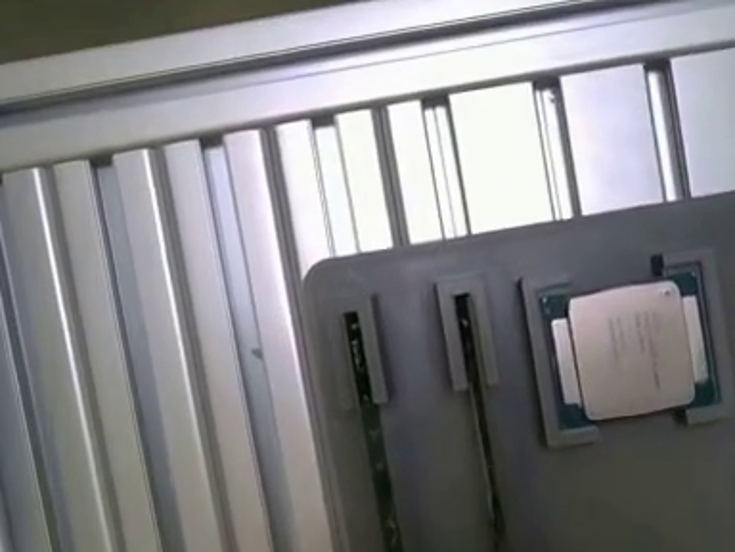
Say the depth of the twin stick at x=378, y=457. Use inches. I'd say 9.9 inches.
What's the depth to the ram at x=475, y=437, in inches? 10.1 inches or so.
What's the distance to the point at x=364, y=207 from the camera position, in inches? Close to 10.8 inches.
Would you say the grey tray at x=667, y=535 lies more than 5 inches from where the camera is? (yes/no) Yes
How much distance lies between the grey tray at x=667, y=535 and the twin stick at x=378, y=457, point to point, in inches? Roughly 4.2 inches in a straight line.
Does the point at x=546, y=541 lie beyond 20 inches of the camera? (yes/no) No
From the camera, how far is the point at x=527, y=265, in inches? It's 10.2 inches away.
What is the distance between the camera and the point at x=196, y=276, in inches? About 11.0 inches from the camera.
